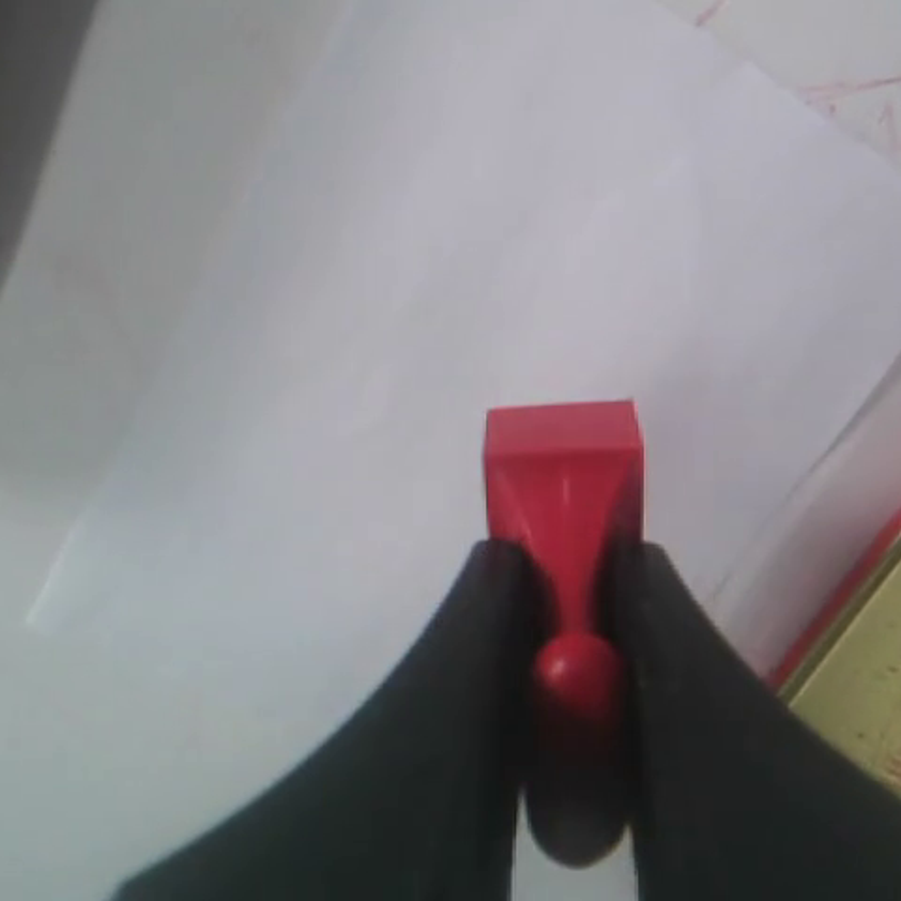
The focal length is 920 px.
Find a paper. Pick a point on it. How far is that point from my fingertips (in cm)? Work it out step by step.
Where the fingertips would meet: at (573, 668), depth ≈ 12.0 cm
Paper: at (519, 201), depth ≈ 15.7 cm
Ahead = object depth − fingertip depth = 15.7 − 12.0 = 3.7 cm
Right of the fingertips ≈ -0.9 cm
Down from the fingertips ≈ -6.9 cm
Total distance = √(ahead² + right² + down²) = √(3.7² + (-0.9)² + (-6.9)²) = 7.9 cm
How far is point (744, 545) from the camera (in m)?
0.176
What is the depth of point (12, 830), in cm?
18.0
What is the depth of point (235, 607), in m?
0.172
